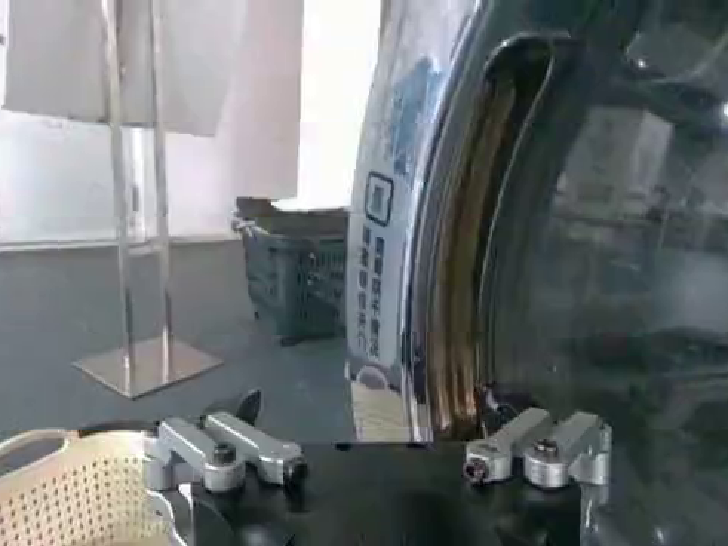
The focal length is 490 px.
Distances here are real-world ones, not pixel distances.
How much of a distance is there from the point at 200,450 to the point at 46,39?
1199mm

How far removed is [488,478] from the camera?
13.1cm

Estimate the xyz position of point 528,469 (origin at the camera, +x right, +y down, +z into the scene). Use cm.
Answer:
(4.4, 5.3, 13.3)

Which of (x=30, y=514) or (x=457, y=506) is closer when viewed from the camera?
(x=457, y=506)

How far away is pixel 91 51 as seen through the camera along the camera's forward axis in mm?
1071

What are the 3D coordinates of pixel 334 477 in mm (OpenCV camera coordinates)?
(-8, 55, 132)

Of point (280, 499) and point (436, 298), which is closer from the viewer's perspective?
point (280, 499)

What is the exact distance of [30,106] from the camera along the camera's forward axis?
3.375 ft

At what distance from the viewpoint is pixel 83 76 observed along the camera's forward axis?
3.539 feet

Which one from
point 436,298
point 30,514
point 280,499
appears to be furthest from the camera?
point 30,514

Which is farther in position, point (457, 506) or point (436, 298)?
point (436, 298)

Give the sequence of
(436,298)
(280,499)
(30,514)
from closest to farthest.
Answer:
(280,499) < (436,298) < (30,514)

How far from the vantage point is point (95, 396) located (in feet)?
3.781

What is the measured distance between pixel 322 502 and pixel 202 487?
32 millimetres

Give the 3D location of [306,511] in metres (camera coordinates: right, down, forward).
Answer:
(-0.014, 0.057, 0.116)

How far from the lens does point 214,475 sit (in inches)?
4.83

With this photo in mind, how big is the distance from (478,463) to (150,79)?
1.281 m

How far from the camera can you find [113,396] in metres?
1.157

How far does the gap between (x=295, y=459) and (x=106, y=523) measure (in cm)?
65.6

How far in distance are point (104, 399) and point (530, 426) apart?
4.043ft

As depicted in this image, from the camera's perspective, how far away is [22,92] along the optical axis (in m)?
1.010

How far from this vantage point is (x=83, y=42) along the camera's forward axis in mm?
1055

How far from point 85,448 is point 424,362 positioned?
22.17 inches
